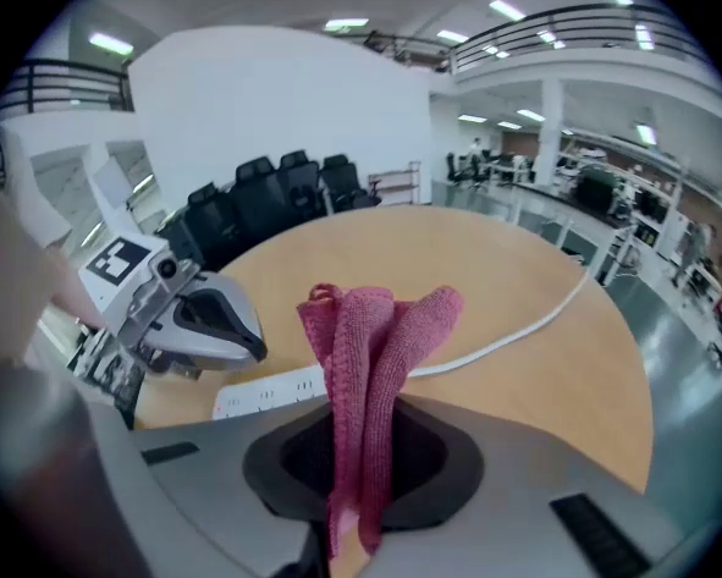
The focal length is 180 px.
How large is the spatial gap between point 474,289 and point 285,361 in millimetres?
302

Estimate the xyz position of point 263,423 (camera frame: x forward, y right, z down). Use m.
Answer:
(0.148, -0.100, 0.133)

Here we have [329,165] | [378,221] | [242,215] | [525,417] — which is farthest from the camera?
[329,165]

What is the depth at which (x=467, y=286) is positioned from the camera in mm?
273

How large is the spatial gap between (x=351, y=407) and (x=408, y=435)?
0.096 feet

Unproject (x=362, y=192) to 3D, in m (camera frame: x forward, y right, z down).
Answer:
(1.942, 0.006, -1.081)

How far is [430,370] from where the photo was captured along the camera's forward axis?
0.180 metres

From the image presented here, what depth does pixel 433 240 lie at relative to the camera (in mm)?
414

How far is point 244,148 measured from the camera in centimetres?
163.8

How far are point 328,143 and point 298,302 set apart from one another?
237.8cm

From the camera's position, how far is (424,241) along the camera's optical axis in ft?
1.355

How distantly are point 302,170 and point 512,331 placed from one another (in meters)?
2.014

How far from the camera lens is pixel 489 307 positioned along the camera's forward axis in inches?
9.12

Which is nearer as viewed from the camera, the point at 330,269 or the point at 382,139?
the point at 330,269

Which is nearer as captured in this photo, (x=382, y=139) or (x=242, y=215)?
(x=242, y=215)

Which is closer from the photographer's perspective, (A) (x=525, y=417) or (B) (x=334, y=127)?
(A) (x=525, y=417)

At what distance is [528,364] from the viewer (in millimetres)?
156

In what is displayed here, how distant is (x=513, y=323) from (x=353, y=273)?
282mm

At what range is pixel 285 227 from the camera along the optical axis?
1590 mm

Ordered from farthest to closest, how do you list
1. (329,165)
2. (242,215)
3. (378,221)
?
1. (329,165)
2. (242,215)
3. (378,221)

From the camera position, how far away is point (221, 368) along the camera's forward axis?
0.106 metres

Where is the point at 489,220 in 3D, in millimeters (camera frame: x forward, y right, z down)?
(467, 382, -210)

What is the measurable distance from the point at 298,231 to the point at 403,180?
2358 millimetres
